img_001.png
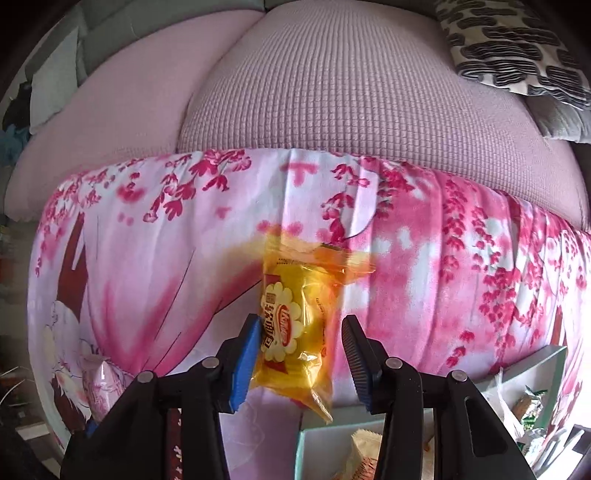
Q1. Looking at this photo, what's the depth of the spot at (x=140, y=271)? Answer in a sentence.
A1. The camera sees the spot at (x=140, y=271) at a depth of 16.2 centimetres.

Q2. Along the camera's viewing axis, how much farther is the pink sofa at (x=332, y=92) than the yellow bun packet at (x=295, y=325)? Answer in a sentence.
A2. The additional distance from the camera to the pink sofa at (x=332, y=92), beyond the yellow bun packet at (x=295, y=325), is 7.5 centimetres.

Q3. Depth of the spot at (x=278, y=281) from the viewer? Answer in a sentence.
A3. In camera coordinates, the spot at (x=278, y=281) has a depth of 10.8 centimetres.

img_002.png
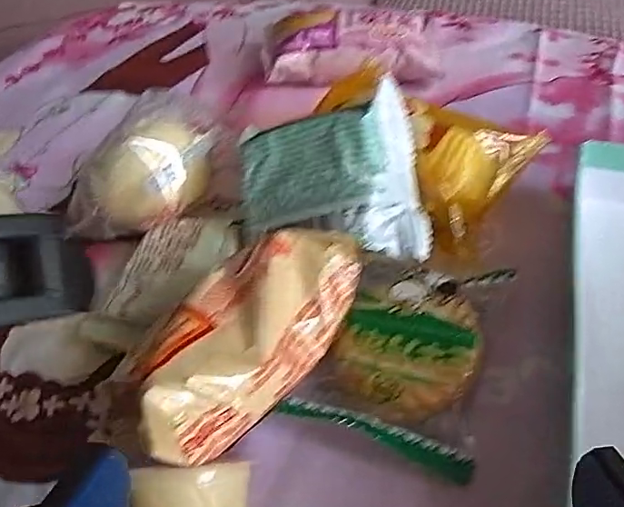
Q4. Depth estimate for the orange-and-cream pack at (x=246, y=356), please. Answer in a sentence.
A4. The distance between the lens and the orange-and-cream pack at (x=246, y=356) is 15.2 centimetres.

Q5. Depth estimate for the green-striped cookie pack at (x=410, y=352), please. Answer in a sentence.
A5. The distance between the lens and the green-striped cookie pack at (x=410, y=352) is 17.3 centimetres.

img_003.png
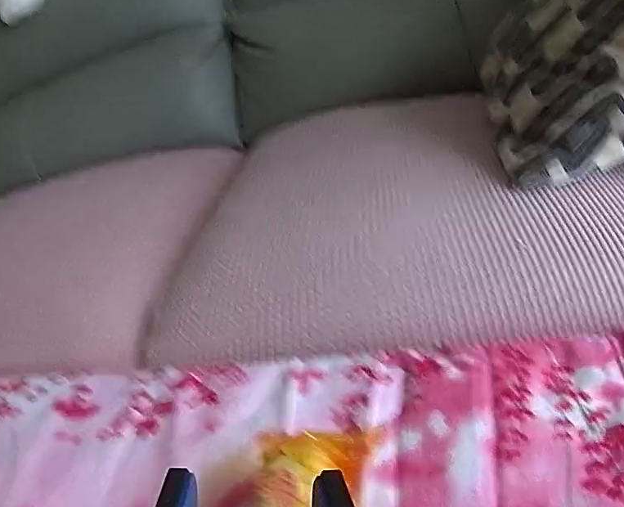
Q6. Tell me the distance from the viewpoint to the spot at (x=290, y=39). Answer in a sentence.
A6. From the viewpoint of this photo, the spot at (x=290, y=39) is 81.9 centimetres away.

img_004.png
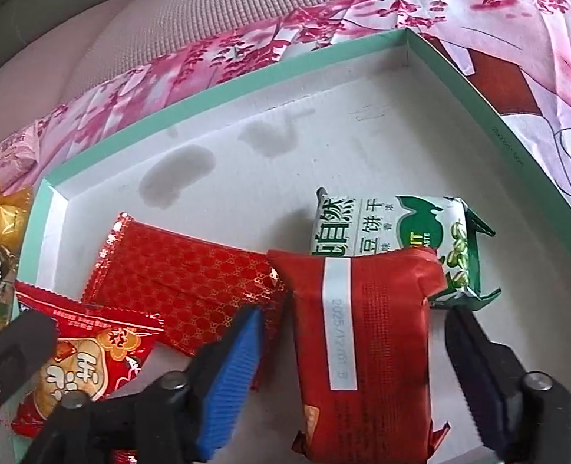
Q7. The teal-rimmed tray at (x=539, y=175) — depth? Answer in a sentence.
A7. The teal-rimmed tray at (x=539, y=175) has a depth from the camera of 12.6 centimetres.

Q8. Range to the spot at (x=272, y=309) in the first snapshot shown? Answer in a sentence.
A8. Measured from the camera, the spot at (x=272, y=309) in the first snapshot shown is 10.8 centimetres away.

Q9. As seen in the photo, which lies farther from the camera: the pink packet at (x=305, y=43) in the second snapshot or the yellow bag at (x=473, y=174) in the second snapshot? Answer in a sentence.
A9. Of the pink packet at (x=305, y=43) in the second snapshot and the yellow bag at (x=473, y=174) in the second snapshot, the one with the larger depth is the pink packet.

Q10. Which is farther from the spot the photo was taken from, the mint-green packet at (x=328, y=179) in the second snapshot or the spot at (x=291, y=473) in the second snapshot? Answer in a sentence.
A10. Looking at the mint-green packet at (x=328, y=179) in the second snapshot and the spot at (x=291, y=473) in the second snapshot, the one further back is the mint-green packet at (x=328, y=179) in the second snapshot.

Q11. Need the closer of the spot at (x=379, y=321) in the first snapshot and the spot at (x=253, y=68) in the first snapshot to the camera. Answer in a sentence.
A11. In the depth comparison of the spot at (x=379, y=321) in the first snapshot and the spot at (x=253, y=68) in the first snapshot, the closer one is the spot at (x=379, y=321) in the first snapshot.

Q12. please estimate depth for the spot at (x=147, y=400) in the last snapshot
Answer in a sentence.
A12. Looking through the camera, the spot at (x=147, y=400) in the last snapshot is about 7.7 centimetres away.

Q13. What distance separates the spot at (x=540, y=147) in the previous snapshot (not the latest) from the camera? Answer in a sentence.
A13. The camera sees the spot at (x=540, y=147) in the previous snapshot (not the latest) at a depth of 42.7 centimetres.

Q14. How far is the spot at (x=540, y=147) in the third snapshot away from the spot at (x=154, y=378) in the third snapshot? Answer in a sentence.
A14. The distance from the spot at (x=540, y=147) in the third snapshot to the spot at (x=154, y=378) in the third snapshot is 39.0 centimetres.

